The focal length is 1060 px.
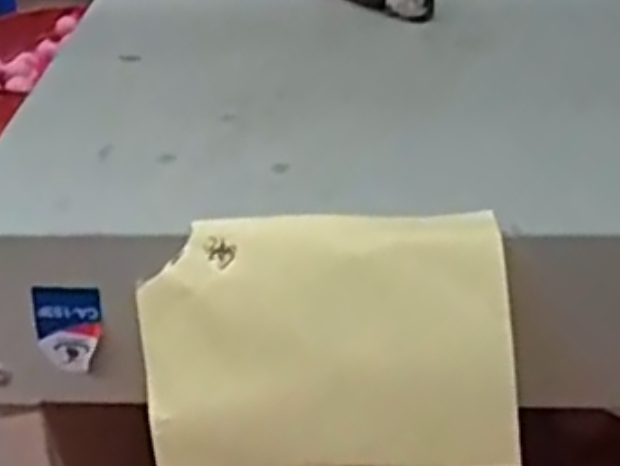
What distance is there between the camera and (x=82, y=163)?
1.067 feet

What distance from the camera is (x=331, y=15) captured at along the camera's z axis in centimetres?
44.6

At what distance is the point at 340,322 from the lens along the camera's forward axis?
11.21 inches

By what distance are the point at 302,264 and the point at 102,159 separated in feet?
0.27

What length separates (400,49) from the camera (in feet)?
1.38

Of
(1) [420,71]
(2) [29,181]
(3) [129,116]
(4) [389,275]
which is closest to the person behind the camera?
(4) [389,275]

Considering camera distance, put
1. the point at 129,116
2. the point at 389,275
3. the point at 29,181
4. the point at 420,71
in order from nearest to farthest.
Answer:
the point at 389,275, the point at 29,181, the point at 129,116, the point at 420,71

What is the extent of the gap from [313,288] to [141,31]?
7.48 inches

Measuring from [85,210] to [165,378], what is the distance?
54mm

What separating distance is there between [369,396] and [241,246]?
0.174 feet

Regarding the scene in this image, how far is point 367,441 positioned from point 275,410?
26 mm

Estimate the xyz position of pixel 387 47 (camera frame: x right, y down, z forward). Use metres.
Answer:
(0.031, -0.074, 0.423)

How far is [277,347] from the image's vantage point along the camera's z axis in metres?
0.29

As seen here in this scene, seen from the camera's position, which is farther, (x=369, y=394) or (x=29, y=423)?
(x=29, y=423)

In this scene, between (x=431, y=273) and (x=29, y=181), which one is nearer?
(x=431, y=273)

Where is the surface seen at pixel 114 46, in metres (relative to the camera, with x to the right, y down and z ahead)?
(-0.077, -0.073, 0.412)

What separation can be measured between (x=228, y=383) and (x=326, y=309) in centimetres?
3.4

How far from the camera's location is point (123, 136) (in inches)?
13.39

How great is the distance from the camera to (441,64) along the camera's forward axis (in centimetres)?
41.3

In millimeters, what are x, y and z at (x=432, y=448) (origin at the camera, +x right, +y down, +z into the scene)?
(33, 58, 292)

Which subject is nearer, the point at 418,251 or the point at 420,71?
the point at 418,251

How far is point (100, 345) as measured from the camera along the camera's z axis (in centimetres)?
31.1

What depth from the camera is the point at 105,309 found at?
30.6 cm
